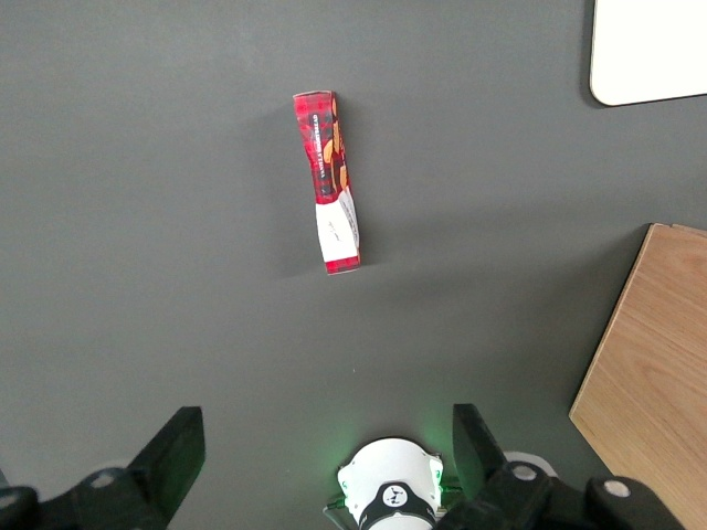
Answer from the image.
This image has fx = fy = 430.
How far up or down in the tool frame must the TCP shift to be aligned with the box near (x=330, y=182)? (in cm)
up by 9.7
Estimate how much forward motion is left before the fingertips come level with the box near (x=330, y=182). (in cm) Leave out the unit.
34.8
